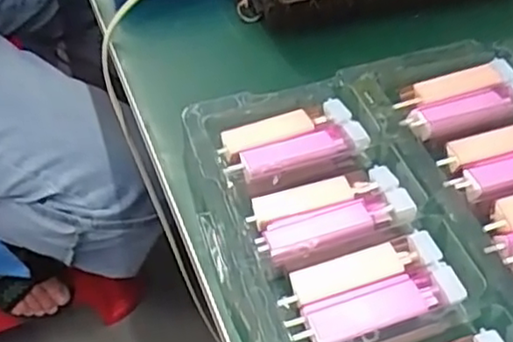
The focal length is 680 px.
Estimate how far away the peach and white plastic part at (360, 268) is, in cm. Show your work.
Edge pixels: (278, 302), (439, 248)
Actual size ≈ 7.4 cm
Size in pixels = √((439 − 278)² + (302 − 248)²) = 170 px
Depth = focal length × actual size / size in pixels = 680 × 7.4 / 170 = 29.6 cm
